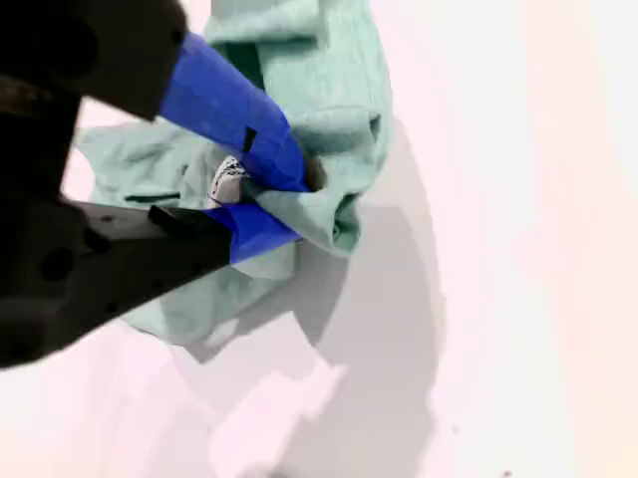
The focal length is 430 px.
**Question:** What's the z-distance of the spot at x=414, y=130 from the camera? Reply in plain English.
**Answer:** In this image, the depth of the spot at x=414, y=130 is roughly 16.1 cm.

**Question:** Taking depth into account, what's the distance between the spot at x=416, y=208 and the spot at x=417, y=171? Reply in plain English.
**Answer:** Measured in 3D, the distance from the spot at x=416, y=208 to the spot at x=417, y=171 is 1.5 cm.

**Question:** Checking: how far is the spot at x=416, y=208 from my camera right now? Reply in plain English.
**Answer:** The spot at x=416, y=208 sits 15.6 cm from the camera.

**Question:** Tell me if the spot at x=417, y=171 is nearer to the camera than 30 cm. (Y/N)
**Answer:** Y

